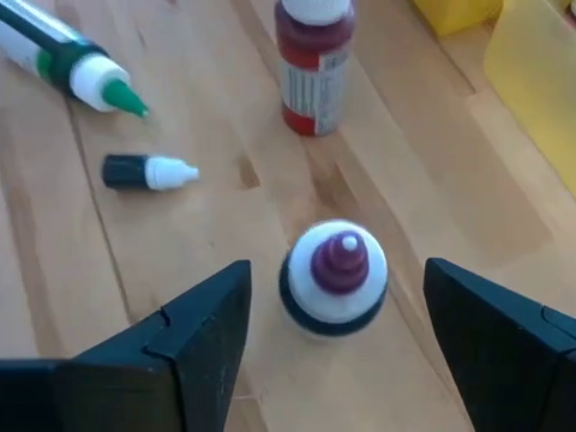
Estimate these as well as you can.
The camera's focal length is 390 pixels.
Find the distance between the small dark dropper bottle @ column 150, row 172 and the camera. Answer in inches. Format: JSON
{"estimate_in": 8.0}

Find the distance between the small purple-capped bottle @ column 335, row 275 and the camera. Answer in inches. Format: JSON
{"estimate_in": 3.9}

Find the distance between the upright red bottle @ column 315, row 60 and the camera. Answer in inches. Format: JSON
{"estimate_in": 6.5}

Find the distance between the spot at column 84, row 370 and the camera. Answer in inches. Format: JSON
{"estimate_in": 1.5}

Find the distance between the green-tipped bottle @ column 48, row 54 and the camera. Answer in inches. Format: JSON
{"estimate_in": 8.3}

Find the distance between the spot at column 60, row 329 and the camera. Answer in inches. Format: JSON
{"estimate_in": 7.7}

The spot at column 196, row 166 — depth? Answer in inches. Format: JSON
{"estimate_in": 8.7}

